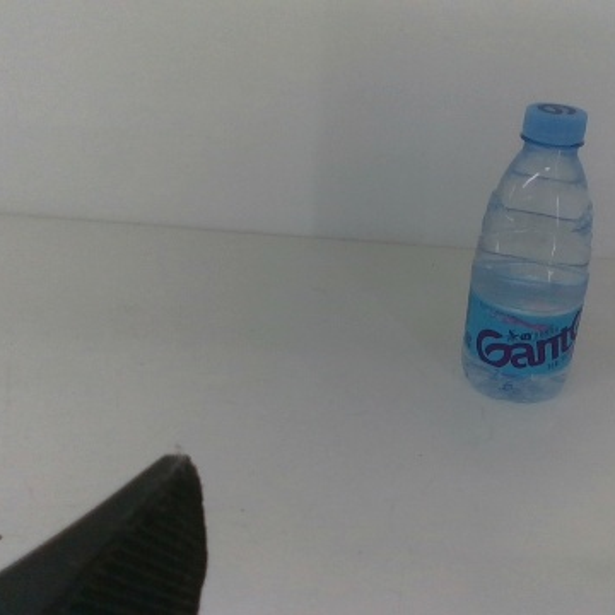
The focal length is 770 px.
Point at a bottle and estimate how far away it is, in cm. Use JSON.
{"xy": [530, 263], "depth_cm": 40.6}
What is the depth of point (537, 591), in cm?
32.1
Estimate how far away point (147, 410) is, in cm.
41.1
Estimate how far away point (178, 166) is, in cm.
60.5
